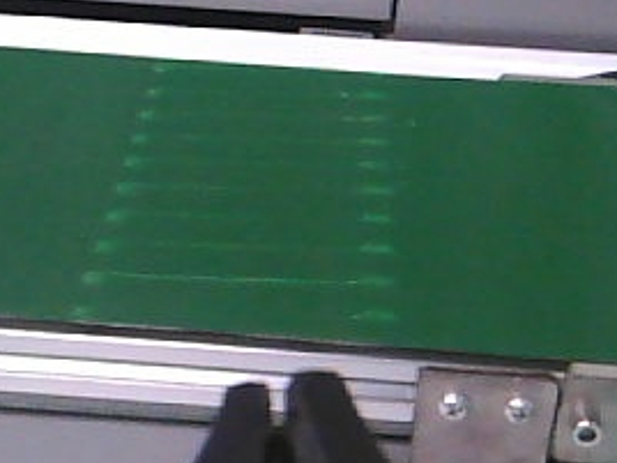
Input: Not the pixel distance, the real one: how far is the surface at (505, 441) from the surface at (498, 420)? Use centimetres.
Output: around 0.7 centimetres
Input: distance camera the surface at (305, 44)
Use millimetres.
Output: around 575 millimetres
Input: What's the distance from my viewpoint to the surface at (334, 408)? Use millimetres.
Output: around 106 millimetres
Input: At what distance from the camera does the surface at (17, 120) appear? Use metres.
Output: around 0.353 metres
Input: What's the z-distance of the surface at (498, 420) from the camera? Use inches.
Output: around 11.0 inches
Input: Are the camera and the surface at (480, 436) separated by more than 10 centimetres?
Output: yes
